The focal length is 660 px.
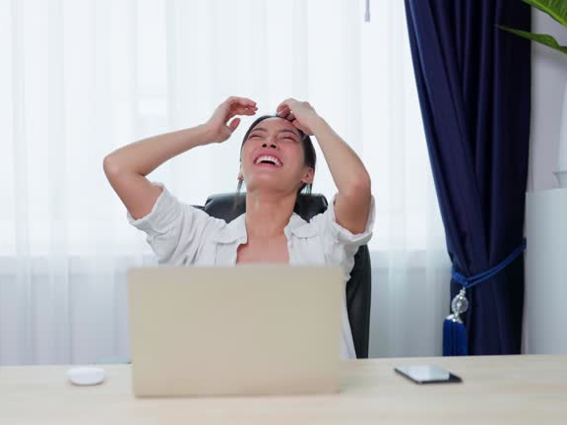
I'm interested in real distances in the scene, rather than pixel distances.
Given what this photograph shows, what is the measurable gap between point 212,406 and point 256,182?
114cm

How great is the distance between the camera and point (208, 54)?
243 cm

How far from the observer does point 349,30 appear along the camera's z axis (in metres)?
2.49

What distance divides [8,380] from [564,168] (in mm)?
1969

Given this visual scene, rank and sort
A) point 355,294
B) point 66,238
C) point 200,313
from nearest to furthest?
point 200,313 < point 355,294 < point 66,238

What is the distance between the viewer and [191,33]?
243 cm

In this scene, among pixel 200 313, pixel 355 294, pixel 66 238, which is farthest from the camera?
pixel 66 238

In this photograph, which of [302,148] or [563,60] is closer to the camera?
[302,148]

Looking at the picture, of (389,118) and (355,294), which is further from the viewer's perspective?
(389,118)

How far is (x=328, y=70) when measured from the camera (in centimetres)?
250

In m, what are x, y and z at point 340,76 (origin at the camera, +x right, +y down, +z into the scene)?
(0.21, -0.51, 2.50)

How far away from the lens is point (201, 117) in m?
2.43

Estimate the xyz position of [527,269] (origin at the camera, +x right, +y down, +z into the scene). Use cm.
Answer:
(93, 22, 257)

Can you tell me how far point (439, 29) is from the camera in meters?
2.49

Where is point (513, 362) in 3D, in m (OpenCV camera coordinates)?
(0.39, 0.25, 1.13)

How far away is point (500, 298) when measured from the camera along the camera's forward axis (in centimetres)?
253

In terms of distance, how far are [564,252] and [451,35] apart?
0.89 m

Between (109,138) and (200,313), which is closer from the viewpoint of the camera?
(200,313)

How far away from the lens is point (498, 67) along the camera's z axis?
8.21 ft

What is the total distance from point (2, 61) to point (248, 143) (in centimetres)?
108

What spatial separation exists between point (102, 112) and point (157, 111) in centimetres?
20

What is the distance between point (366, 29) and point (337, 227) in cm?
106

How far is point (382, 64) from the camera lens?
8.33ft
